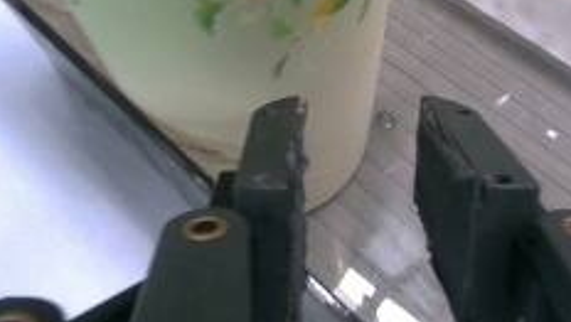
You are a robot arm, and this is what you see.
**Compare point (404, 234) with point (370, 15): which one is closer to the camera?
a. point (370, 15) b. point (404, 234)**
a. point (370, 15)

**Check whether the distance from the camera to point (372, 30) exceeds 90 mm.
a. No b. Yes**
b. Yes

**What's the range from the camera to point (360, 264)?
a. 54 mm b. 191 mm c. 359 mm d. 101 mm**
b. 191 mm

**How far does point (25, 124) lie from the point of view of this shot?
a. 54 mm b. 26 mm c. 225 mm d. 110 mm**
c. 225 mm

**So how far away from us is point (542, 74) in this picture?
a. 216 mm b. 121 mm**
a. 216 mm

**how far is point (360, 264) from point (343, 283) in real life
No need to be exact.**
9 mm

**What's the distance from my viewpoint to point (343, 283)?
a. 104 mm b. 189 mm c. 32 mm d. 58 mm**
b. 189 mm

